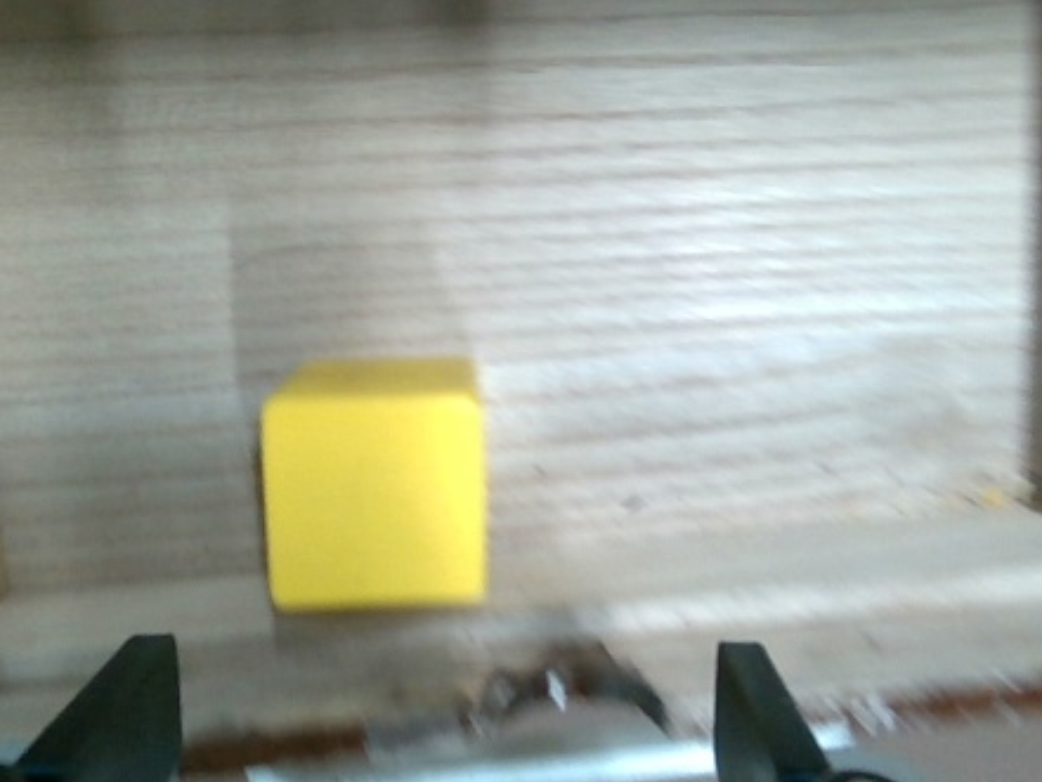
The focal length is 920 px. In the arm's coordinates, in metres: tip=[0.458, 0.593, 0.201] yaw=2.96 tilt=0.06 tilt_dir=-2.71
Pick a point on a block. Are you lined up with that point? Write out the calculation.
Block: pixel (374, 485)
Spot straight below the gripper: (456, 572)
Offset right in the image ≈ -0.018 m
Offset up in the image ≈ 0.021 m
Image right, in the arm's axes = (cos(yaw), sin(yaw)) = (cos(2.96), sin(2.96)) = (-0.984, 0.181)
Image up, in the arm's axes = (-sin(yaw), cos(yaw)) = (-0.181, -0.984)
Move = offset right × image right + offset up × image up = -0.018 × (-0.984, 0.181) + 0.021 × (-0.181, -0.984) = (0.014, -0.024) m
Target = tip + move = (0.458, 0.593) + (0.014, -0.024) = (0.472, 0.569) m
Length of the move = √(0.014² + (-0.024)²) = 0.028 m
Lined up (within 0.02 m)? 0.028 ≥ 0.02, so no
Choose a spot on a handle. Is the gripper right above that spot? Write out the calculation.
Handle: pixel (537, 764)
Spot straight below the gripper: (456, 572)
Offset right in the image ≈ 0.018 m
Offset up in the image ≈ -0.051 m
Image right, in the arm's axes = (cos(yaw), sin(yaw)) = (cos(2.96), sin(2.96)) = (-0.984, 0.181)
Image up, in the arm's axes = (-sin(yaw), cos(yaw)) = (-0.181, -0.984)
Move = offset right × image right + offset up × image up = 0.018 × (-0.984, 0.181) + (-0.051) × (-0.181, -0.984) = (-0.008, 0.053) m
Target = tip + move = (0.458, 0.593) + (-0.008, 0.053) = (0.450, 0.646) m
Length of the move = √((-0.008)² + 0.053²) = 0.054 m
Lined up (within 0.02 m)? 0.054 ≥ 0.02, so no
